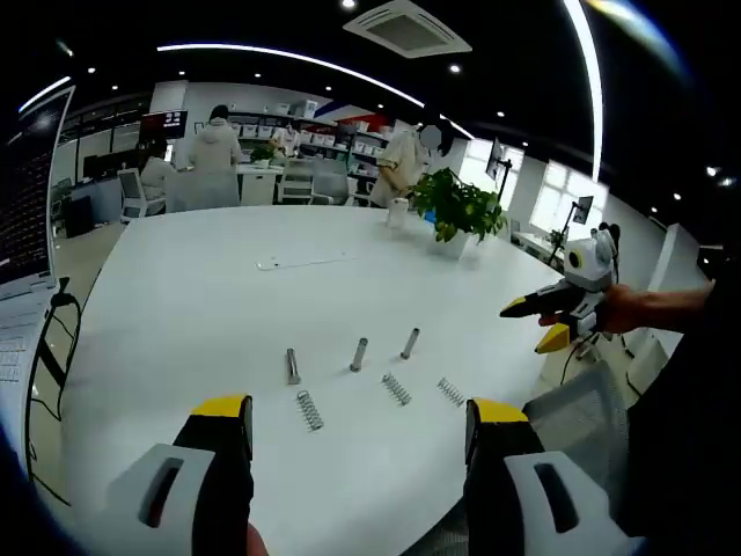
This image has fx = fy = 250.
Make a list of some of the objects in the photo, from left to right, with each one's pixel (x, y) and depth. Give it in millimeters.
green potted plant: [262, 155]; 2900 mm
metal bolt: [293, 377]; 305 mm
metal spring: [307, 407]; 277 mm
gray mesh chair: [330, 185]; 2586 mm
metal bolt: [356, 365]; 344 mm
metal spring: [389, 381]; 344 mm
white cup: [398, 209]; 1055 mm
metal spring: [444, 385]; 354 mm
green potted plant: [462, 211]; 788 mm
black monitor: [497, 152]; 1716 mm

